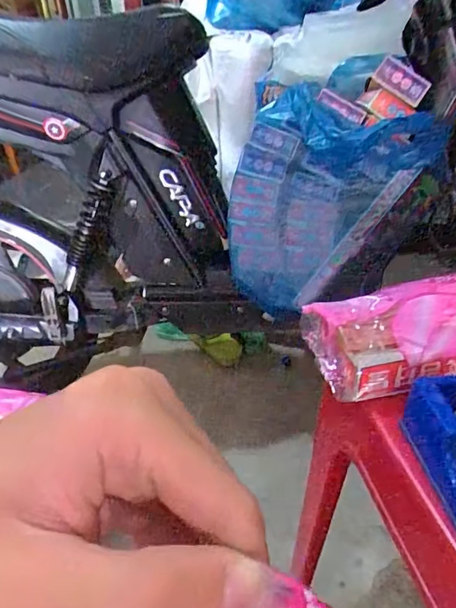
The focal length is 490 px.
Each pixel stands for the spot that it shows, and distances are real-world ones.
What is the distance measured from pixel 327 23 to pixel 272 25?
0.361m

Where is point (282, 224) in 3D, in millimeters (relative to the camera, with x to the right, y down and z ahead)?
(96, -139, 866)

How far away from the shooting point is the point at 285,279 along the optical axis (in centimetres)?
89.4

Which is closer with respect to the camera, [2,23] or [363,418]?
[363,418]

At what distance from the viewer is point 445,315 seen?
1.256 ft

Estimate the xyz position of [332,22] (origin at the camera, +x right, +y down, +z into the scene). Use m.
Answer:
(0.276, -0.741, 1.300)

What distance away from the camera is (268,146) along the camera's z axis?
2.802ft

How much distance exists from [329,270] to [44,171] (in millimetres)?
1663

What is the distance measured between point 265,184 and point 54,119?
1.222 ft

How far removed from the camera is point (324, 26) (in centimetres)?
132.5

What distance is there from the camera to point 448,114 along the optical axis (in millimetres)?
781

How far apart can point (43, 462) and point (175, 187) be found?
0.804 m

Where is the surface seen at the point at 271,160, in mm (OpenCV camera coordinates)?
(75, -249, 858)

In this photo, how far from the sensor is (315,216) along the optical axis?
84.5 centimetres

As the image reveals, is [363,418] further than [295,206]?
No

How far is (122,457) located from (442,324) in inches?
12.61

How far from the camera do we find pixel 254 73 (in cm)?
167.4

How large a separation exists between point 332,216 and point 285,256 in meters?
0.107

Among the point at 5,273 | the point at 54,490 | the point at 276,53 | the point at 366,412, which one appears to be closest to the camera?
the point at 54,490

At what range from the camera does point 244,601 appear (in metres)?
0.116

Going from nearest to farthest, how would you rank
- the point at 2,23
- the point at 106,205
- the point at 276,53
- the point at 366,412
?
the point at 366,412, the point at 2,23, the point at 106,205, the point at 276,53

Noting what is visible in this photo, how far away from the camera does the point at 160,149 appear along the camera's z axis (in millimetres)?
861
